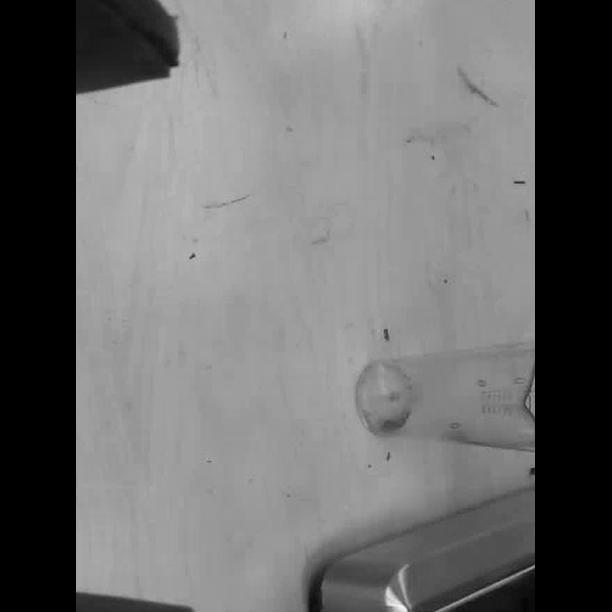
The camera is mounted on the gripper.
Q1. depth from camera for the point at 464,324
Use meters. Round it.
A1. 0.50

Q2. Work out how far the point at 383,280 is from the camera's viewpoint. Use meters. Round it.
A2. 0.46

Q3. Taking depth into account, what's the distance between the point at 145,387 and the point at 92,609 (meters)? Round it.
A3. 0.25

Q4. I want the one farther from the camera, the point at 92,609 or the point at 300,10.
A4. point at 300,10

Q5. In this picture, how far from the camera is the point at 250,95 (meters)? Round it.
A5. 0.41

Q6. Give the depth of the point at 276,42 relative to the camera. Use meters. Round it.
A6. 0.43

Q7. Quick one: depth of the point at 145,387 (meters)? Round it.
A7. 0.36

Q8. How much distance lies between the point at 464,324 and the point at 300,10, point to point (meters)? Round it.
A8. 0.20

